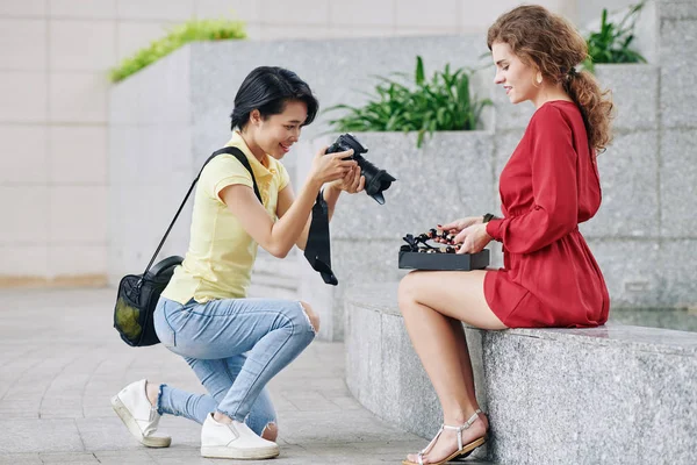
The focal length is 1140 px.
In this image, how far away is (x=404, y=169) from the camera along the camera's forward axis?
7.80m

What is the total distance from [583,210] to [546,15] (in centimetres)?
68

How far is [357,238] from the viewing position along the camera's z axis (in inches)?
311

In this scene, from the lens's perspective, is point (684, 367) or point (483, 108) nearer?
point (684, 367)

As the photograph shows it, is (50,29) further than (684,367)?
Yes

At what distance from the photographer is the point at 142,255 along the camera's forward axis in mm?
13164

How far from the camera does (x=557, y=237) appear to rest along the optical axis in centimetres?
377

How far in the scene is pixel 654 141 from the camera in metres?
7.75

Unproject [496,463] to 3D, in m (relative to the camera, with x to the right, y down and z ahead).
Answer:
(0.54, 0.84, 4.16)

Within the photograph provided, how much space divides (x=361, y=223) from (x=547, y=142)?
417cm

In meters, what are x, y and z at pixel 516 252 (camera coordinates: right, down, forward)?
(0.57, 0.07, 3.86)

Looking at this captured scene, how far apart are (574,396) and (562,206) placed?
617mm

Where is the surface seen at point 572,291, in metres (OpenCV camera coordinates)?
(0.75, 0.20, 3.85)

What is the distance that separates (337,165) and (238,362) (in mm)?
976

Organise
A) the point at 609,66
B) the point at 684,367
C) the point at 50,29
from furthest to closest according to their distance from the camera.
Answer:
the point at 50,29 → the point at 609,66 → the point at 684,367

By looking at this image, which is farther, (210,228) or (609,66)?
(609,66)

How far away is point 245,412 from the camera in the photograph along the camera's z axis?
4.30 metres

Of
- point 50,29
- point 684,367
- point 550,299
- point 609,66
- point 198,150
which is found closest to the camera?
point 684,367

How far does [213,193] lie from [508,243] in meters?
1.15

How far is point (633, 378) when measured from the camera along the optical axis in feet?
11.2

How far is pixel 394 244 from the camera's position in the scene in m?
7.91

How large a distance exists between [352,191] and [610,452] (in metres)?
1.36

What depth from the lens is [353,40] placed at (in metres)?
11.1
